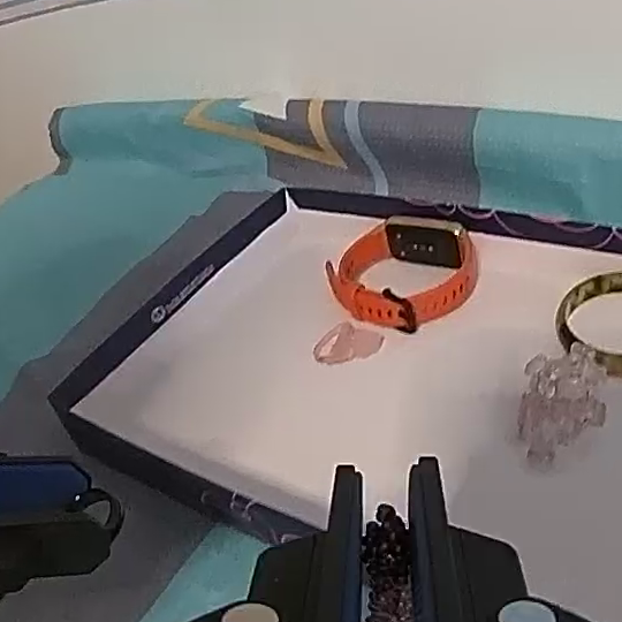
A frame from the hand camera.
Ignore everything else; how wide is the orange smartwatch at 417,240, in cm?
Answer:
That'd be about 7.0 centimetres.
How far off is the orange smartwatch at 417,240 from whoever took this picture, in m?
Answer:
Maybe 0.352 metres.
